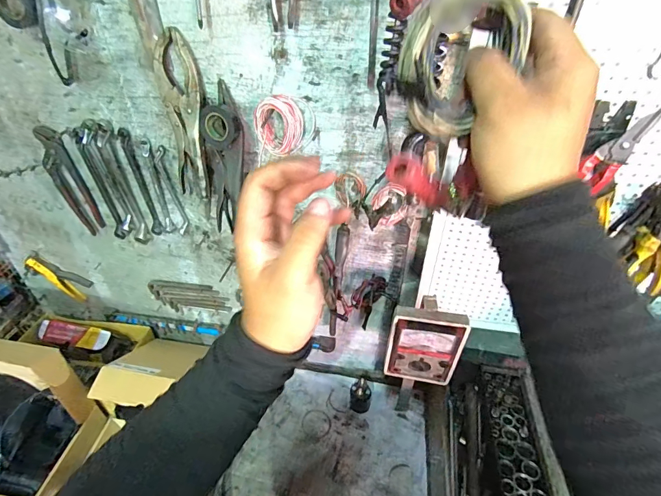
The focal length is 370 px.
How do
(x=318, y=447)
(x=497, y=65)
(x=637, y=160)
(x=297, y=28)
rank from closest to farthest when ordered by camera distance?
(x=497, y=65) → (x=297, y=28) → (x=637, y=160) → (x=318, y=447)

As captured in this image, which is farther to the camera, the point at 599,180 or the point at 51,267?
the point at 51,267

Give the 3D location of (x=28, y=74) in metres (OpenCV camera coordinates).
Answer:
(-0.522, -0.298, 0.601)

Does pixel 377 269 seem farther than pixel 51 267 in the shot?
No

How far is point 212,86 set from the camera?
0.565 metres

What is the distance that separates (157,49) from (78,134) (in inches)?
9.70

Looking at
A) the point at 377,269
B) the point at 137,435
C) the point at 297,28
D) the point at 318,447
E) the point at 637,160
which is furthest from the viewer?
the point at 318,447

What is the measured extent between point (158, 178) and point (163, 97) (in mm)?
173

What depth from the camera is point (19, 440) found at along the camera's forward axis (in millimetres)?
792

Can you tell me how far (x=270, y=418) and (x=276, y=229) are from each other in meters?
0.808

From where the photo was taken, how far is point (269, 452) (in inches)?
33.32

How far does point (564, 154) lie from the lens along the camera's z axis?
0.697ft

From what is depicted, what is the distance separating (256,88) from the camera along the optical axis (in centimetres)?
56.2

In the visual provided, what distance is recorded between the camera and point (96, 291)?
95.7 cm

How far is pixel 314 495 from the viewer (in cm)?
78.3

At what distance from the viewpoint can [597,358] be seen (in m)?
0.207

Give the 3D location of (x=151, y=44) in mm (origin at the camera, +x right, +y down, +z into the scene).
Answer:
(-265, -299, 528)

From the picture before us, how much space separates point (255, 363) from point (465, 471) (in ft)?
2.454

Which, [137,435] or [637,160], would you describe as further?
[637,160]

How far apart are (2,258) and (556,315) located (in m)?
1.262

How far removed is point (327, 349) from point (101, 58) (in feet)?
2.448

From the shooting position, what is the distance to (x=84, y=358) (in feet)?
3.199

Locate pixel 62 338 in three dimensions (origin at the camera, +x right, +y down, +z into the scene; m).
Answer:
(-0.734, 0.248, 0.959)
